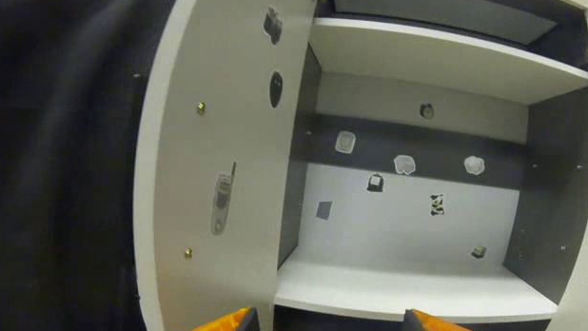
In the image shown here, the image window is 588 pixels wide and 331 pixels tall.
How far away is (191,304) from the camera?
0.18 m

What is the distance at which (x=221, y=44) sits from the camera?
0.18 m

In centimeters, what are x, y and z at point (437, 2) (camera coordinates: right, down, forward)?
(26.7, -37.7, 47.5)

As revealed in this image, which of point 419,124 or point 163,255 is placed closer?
point 163,255

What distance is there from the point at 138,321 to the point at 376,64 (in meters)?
1.02

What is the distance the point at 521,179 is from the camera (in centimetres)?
54.0

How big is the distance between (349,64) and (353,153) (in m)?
0.21

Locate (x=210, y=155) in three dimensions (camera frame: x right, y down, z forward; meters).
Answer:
(-0.056, -0.008, 0.197)

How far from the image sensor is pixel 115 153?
0.64 metres

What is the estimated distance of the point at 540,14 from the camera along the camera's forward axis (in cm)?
36.9

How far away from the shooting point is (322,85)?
635 mm

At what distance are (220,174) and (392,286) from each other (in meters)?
0.37

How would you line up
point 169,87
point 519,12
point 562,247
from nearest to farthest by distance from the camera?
1. point 169,87
2. point 562,247
3. point 519,12

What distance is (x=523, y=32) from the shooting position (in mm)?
469

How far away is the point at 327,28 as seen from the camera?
0.40 m

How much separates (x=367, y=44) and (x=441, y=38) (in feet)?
0.40

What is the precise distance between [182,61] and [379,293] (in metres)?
0.42

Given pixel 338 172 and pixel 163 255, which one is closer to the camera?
pixel 163 255

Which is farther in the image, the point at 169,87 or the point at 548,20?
the point at 548,20

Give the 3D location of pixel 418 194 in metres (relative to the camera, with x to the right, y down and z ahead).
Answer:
(0.259, 0.068, 0.596)

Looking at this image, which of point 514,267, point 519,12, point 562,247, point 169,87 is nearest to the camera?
point 169,87

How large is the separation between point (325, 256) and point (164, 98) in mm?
523

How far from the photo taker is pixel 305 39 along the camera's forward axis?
14.85 inches
